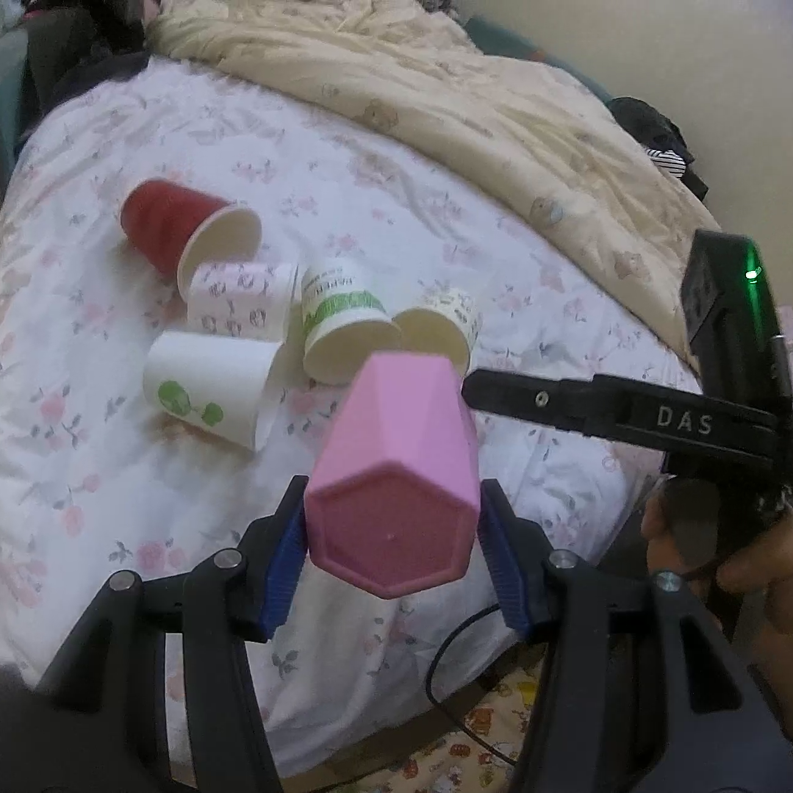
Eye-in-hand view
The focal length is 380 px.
Set the gripper width for the pink hexagonal cup: how wide is it?
A: 4.9 centimeters
B: 7.4 centimeters
A
